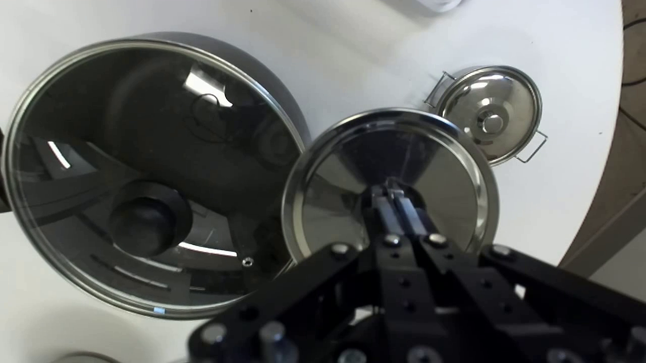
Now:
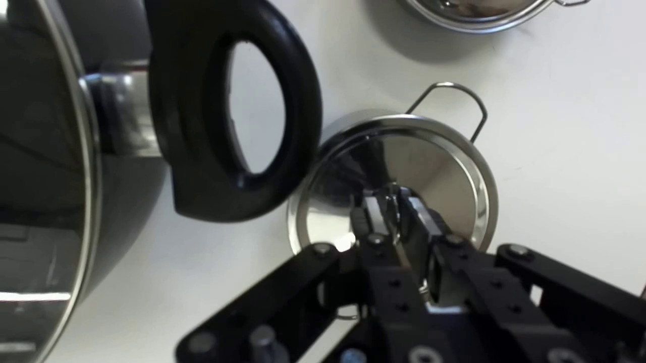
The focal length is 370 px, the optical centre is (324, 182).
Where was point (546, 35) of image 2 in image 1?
[511, 160]
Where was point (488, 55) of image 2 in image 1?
hidden
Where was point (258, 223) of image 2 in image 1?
hidden
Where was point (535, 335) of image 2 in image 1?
on the gripper
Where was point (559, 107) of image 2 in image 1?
[511, 196]
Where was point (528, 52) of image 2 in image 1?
[500, 166]
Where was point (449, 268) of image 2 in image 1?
on the gripper
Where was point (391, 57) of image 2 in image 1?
hidden
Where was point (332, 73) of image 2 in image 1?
hidden
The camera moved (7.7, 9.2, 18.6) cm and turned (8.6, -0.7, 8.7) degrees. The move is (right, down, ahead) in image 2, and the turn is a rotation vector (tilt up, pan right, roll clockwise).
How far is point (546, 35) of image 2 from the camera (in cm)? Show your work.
In image 1: (511, 160)
Lens distortion: small
Without the rotation = (511, 160) rotated by (-8.6, 0.7, -8.7) degrees = (515, 187)
Shift in y = 187 - 35 = 152 px
Pixels from centre = 187 - 182 = 5 px
Depth = (focal length * move down - pixels from centre * move ahead) / shift = (370 * 9.2 - 5 * 18.6) / 152 = (3404 - 93) / 152 = 3311 / 152 = 21.8 cm
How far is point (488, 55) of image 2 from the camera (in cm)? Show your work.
In image 1: hidden, so can't triangulate
Depth ~ 22.1 cm
